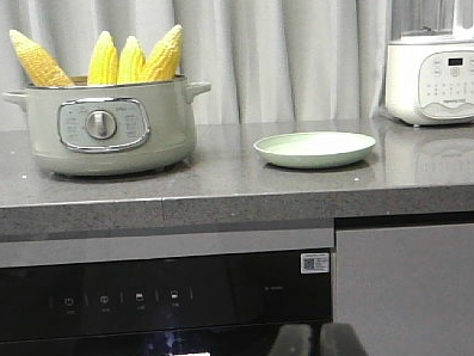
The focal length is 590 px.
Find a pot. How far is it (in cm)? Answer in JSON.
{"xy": [124, 128], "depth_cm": 82.5}
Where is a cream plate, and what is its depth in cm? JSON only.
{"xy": [297, 155], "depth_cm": 86.6}
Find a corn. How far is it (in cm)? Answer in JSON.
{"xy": [45, 74], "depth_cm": 87.2}
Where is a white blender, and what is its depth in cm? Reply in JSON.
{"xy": [438, 50], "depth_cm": 115.5}
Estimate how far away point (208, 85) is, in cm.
94.4
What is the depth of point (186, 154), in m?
0.926
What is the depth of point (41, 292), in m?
0.802
